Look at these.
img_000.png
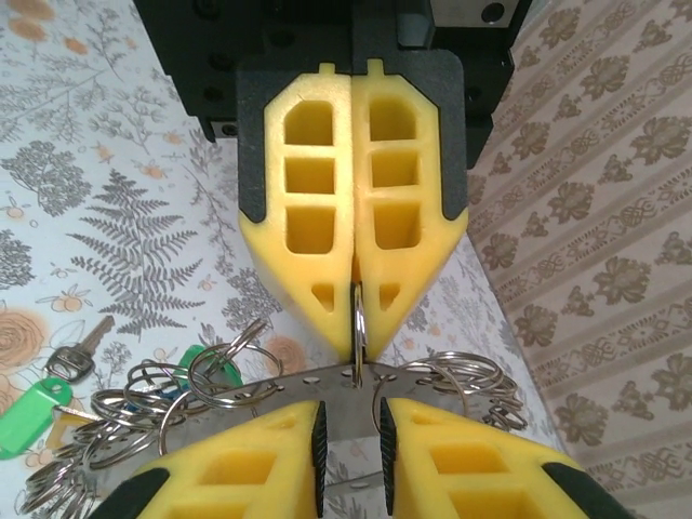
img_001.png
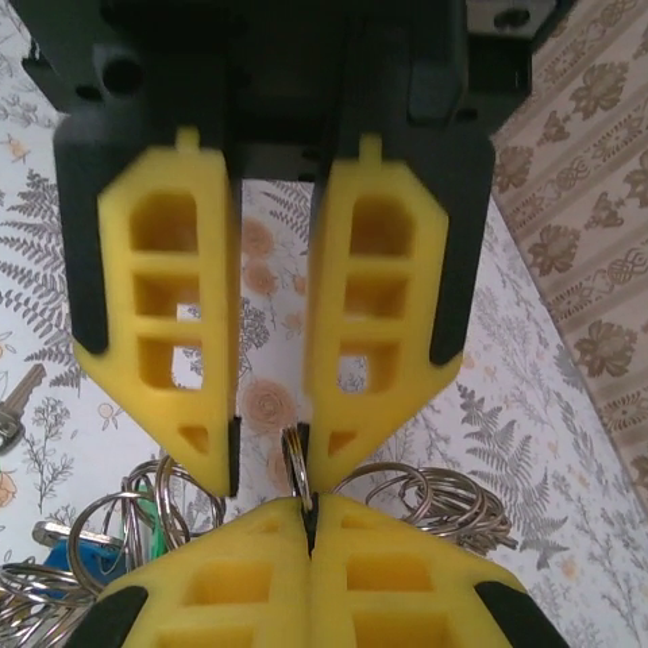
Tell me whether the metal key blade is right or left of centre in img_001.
Left.
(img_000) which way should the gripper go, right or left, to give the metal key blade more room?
Right.
